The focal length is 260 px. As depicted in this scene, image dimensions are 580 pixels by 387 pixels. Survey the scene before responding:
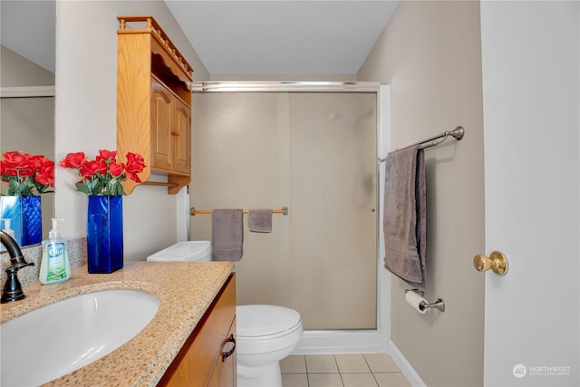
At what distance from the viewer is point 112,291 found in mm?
795

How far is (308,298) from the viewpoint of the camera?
2053 mm

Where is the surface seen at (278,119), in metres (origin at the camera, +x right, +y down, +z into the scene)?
(-0.09, -0.58, 2.03)

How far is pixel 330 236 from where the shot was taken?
204cm

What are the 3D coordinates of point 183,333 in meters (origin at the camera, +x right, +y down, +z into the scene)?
(-0.22, 0.29, 0.54)

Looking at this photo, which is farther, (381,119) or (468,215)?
(381,119)

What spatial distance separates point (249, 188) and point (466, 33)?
5.06ft

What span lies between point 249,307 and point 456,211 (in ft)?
4.14

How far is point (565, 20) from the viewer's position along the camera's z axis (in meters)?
0.50

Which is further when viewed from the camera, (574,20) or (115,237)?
(115,237)

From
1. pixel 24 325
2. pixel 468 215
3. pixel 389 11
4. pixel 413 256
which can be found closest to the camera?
pixel 24 325

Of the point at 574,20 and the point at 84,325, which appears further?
the point at 84,325

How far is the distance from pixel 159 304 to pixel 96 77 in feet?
3.24

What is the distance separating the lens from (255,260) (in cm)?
205

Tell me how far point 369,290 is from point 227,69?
248cm

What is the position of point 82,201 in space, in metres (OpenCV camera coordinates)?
(-0.82, 0.03, 1.04)

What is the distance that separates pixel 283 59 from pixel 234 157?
3.84ft

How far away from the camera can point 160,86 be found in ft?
4.34

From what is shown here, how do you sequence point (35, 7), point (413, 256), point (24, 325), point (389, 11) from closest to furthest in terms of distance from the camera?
point (24, 325) < point (35, 7) < point (413, 256) < point (389, 11)

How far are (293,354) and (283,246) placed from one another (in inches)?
31.3

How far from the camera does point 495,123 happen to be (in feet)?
2.10

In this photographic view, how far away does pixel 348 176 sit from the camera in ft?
6.70

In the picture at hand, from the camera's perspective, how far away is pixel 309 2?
176 centimetres
